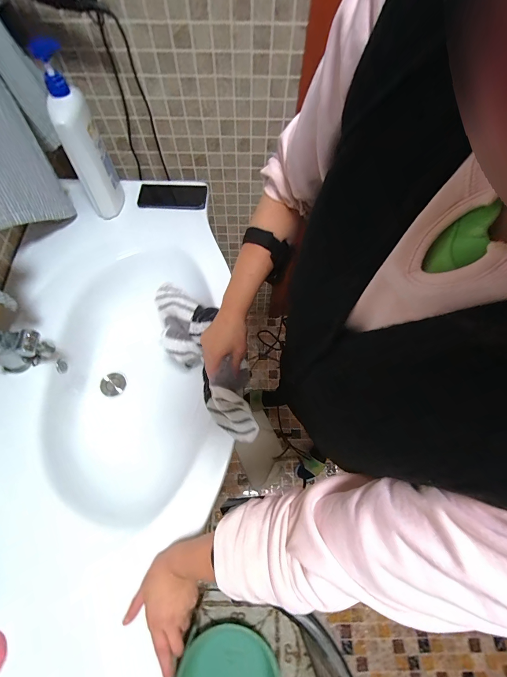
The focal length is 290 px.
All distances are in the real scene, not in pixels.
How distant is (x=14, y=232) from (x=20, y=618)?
0.742 m

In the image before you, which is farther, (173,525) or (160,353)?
(160,353)

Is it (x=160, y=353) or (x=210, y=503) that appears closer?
(x=210, y=503)

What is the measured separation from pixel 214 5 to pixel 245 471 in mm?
1430

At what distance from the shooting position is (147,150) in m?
0.866

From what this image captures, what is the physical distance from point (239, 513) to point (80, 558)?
39.0 cm

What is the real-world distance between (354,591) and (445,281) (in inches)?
8.63

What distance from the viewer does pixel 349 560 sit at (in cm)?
19.6

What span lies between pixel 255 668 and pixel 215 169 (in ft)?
6.088

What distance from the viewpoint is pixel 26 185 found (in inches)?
23.97

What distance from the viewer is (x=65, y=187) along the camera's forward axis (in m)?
0.802

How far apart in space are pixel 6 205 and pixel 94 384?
0.391m

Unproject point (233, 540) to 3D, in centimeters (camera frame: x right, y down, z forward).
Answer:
(-2.2, 21.8, 28.6)

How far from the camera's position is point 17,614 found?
0.406m

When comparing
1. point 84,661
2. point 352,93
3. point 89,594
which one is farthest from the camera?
point 89,594

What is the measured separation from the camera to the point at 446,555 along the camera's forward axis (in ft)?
0.497

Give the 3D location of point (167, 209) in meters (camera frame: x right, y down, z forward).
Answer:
(-0.221, -0.316, 0.768)

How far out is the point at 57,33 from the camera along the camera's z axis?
0.695 metres

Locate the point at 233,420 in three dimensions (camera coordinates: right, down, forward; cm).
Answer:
(-3.5, 14.4, 47.7)

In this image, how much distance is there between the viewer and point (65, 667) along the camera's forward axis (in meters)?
0.371

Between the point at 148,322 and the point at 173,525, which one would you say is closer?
the point at 173,525

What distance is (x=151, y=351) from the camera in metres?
0.767

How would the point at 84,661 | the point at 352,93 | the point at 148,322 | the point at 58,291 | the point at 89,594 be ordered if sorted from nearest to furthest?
the point at 352,93, the point at 84,661, the point at 89,594, the point at 58,291, the point at 148,322
